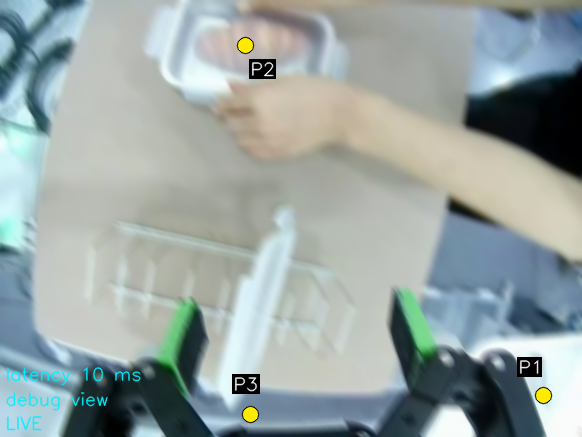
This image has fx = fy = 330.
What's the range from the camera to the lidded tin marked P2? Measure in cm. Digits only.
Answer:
34.8
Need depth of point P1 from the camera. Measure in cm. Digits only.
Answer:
64.2
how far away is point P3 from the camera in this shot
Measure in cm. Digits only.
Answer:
142.8
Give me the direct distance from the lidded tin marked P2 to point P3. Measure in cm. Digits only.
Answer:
157.1
